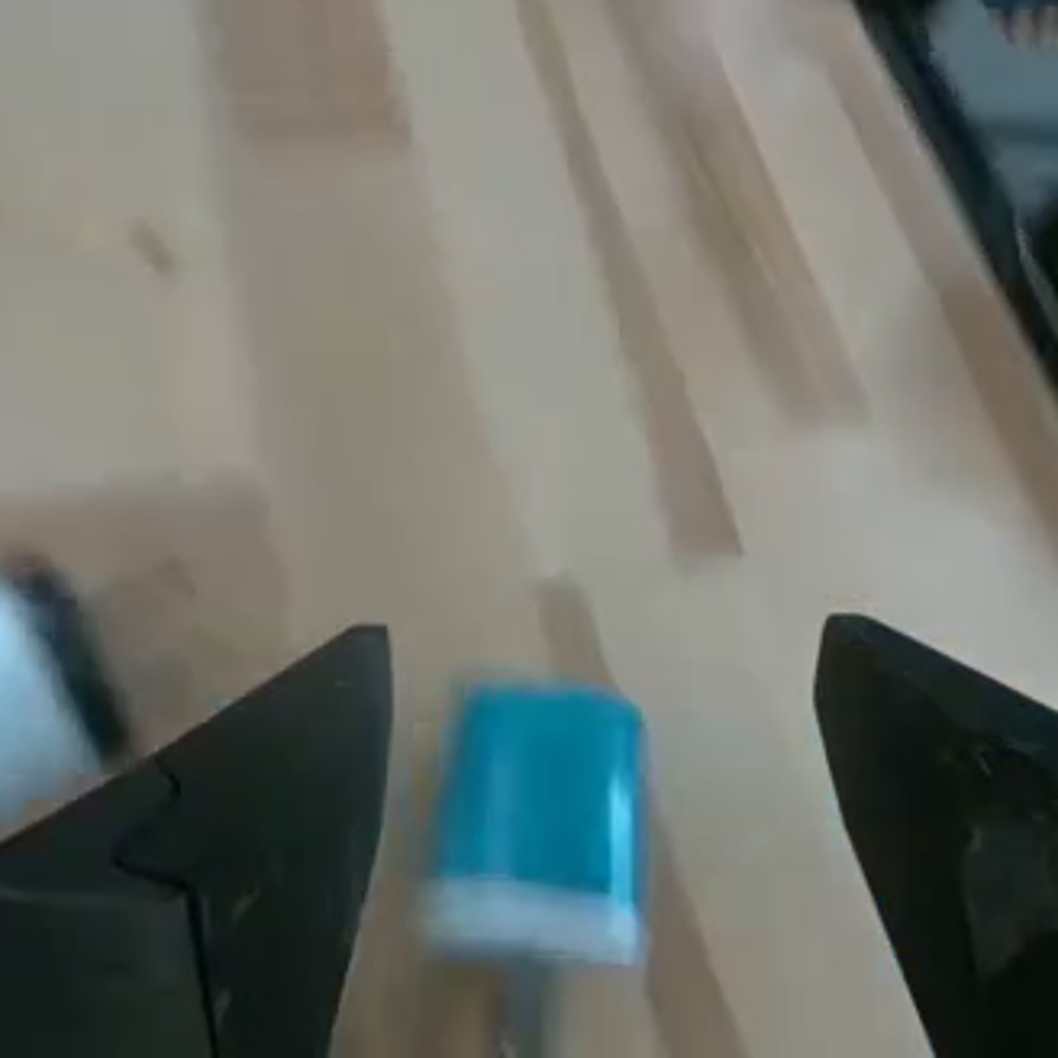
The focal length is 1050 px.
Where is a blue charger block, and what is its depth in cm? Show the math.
Location: (533, 898)
Opposite edges: (533, 685), (533, 959)
Apparent span = 959 - 685 = 274 px
Actual span ≈ 3.5 cm
Depth = focal length · actual span / apparent span = 1050 · 3.5 / 274 = 13.4 cm
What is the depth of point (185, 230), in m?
0.197
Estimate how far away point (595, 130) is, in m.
0.242
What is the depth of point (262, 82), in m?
0.219
